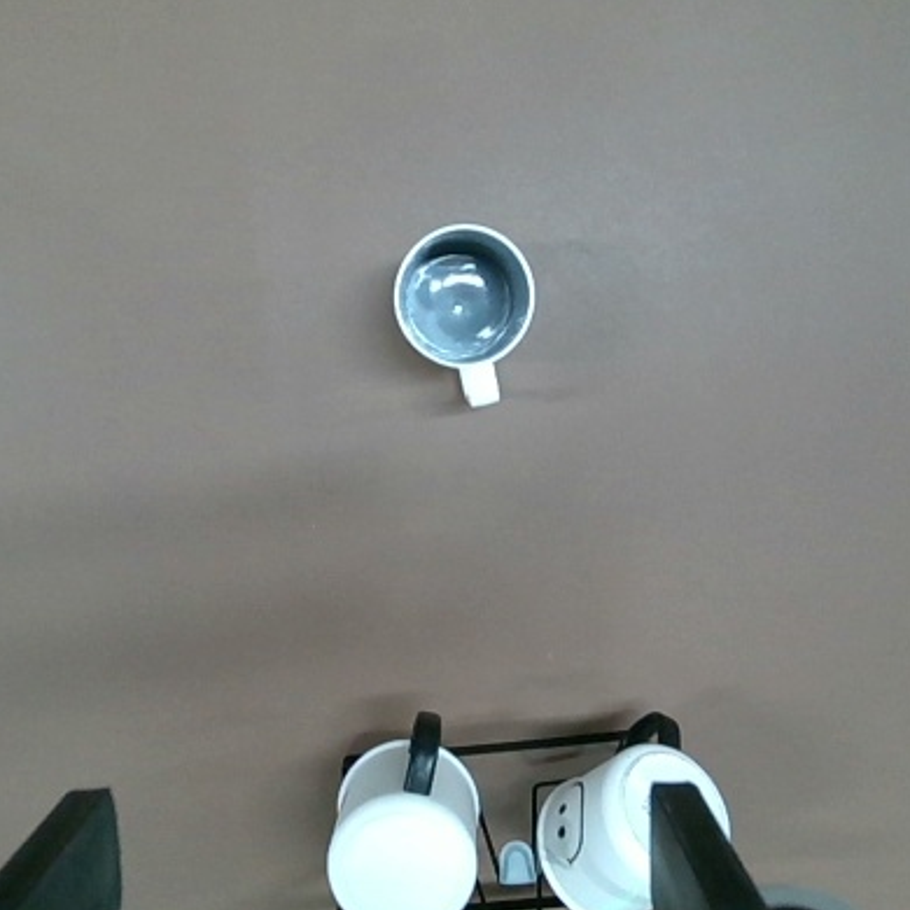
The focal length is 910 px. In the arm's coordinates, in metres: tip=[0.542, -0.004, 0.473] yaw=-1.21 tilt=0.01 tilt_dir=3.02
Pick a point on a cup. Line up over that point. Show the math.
Cup: pixel (400, 864)
Going straight down, the gripper lands at: (426, 472)
Offset right in the image ≈ -0.014 m
Offset up in the image ≈ -0.199 m
Image right, in the arm's axes = (cos(yaw), sin(yaw)) = (cos(-1.21), sin(-1.21)) = (0.353, -0.936)
Image up, in the arm's axes = (-sin(yaw), cos(yaw)) = (0.936, 0.353)
Move = offset right × image right + offset up × image up = -0.014 × (0.353, -0.936) + (-0.199) × (0.936, 0.353) = (-0.191, -0.057) m
Target = tip + move = (0.542, -0.004) + (-0.191, -0.057) = (0.351, -0.061) m
Distance to move = √((-0.191)² + (-0.057)²) = 0.199 m
Lined up before the move (within 0.02 m)? 0.199 ≥ 0.02, so no
